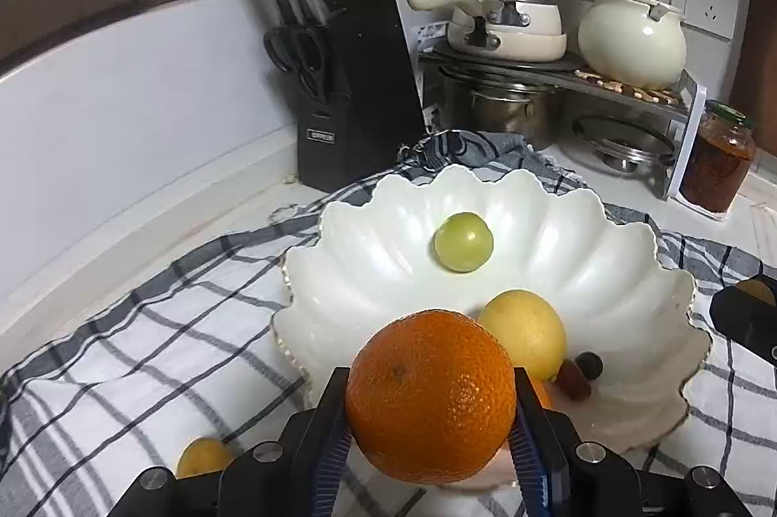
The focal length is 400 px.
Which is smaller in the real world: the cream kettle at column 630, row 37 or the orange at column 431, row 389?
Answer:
orange
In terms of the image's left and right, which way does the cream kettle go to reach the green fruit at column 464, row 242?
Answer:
left
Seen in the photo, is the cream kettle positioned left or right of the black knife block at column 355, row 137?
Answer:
right
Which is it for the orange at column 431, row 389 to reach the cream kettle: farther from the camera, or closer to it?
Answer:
farther
